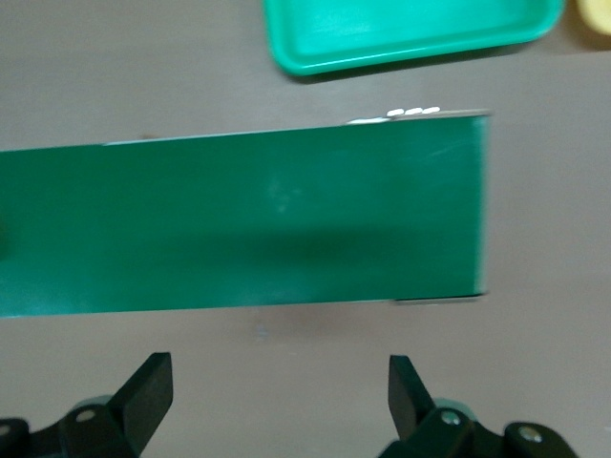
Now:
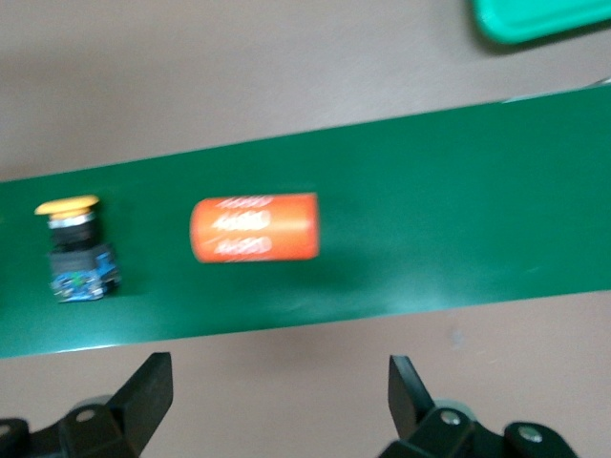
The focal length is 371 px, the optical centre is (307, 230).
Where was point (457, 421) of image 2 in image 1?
on the gripper
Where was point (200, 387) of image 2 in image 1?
[35, 361]
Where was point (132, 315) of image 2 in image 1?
out of view
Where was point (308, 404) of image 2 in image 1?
hidden
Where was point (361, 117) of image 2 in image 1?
[177, 129]
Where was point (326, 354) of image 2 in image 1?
[146, 338]
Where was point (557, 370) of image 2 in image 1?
[345, 364]
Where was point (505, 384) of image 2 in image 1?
[302, 373]
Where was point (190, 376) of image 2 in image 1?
[26, 351]
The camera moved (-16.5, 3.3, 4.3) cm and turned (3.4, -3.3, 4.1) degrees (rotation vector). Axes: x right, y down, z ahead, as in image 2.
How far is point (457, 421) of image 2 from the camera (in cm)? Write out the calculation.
In image 1: it moves with the camera, so can't triangulate
Depth by eye ≈ 10.2 cm
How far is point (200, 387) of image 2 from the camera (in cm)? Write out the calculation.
In image 1: (35, 361)
Lens distortion: small
Without the rotation = (35, 361) rotated by (-3.4, 3.3, -4.1) degrees = (71, 399)
Shift in x = 71 - 200 = -129 px
Pixels from centre = 71 - 307 = -236 px
Depth = (focal length × move right - pixels from centre × move ahead) / shift = (371 × (-16.5) - (-236) × 4.3) / (-129) = (-6121.5 - (-1014.8)) / (-129) = -5106.7 / (-129) = 39.6 cm
